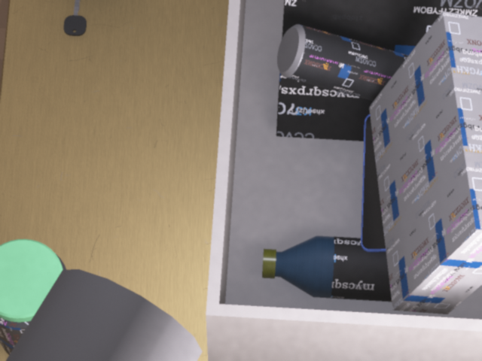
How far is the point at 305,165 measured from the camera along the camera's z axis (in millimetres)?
1503

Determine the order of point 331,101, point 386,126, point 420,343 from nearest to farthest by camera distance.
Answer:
point 420,343, point 386,126, point 331,101

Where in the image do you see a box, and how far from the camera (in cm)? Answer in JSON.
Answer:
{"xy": [433, 168], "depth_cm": 122.1}

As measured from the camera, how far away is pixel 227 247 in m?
1.41

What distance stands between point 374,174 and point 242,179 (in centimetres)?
16.4

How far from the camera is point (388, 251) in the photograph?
4.246 ft

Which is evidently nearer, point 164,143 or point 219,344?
point 219,344

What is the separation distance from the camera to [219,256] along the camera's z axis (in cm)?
122.6

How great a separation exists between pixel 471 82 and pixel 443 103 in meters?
0.03

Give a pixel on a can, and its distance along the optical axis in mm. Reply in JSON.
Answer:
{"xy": [336, 62], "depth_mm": 1344}

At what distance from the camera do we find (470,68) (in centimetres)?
121.2

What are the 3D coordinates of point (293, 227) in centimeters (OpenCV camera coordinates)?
(5.5, 5.0, 147.2)

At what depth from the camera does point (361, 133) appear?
148.0 centimetres

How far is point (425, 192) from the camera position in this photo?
1231 millimetres

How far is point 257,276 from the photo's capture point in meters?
1.45

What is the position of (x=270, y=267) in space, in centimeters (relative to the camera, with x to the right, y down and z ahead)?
(3.0, 8.8, 140.7)

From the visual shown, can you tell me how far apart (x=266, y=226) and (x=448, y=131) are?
32.5 centimetres

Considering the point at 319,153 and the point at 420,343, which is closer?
the point at 420,343

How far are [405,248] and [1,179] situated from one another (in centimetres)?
47.4
